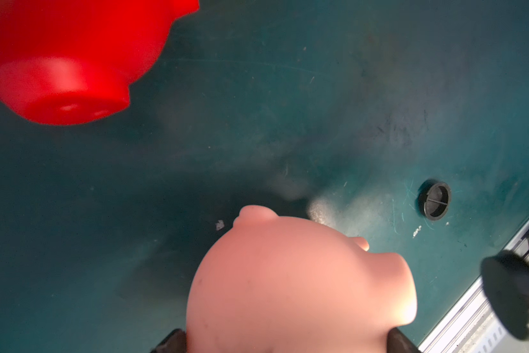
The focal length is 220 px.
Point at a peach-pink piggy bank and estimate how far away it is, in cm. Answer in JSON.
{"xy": [298, 302], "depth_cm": 8.1}
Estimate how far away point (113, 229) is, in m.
0.126
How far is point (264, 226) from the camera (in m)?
0.102
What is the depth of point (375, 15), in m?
0.152
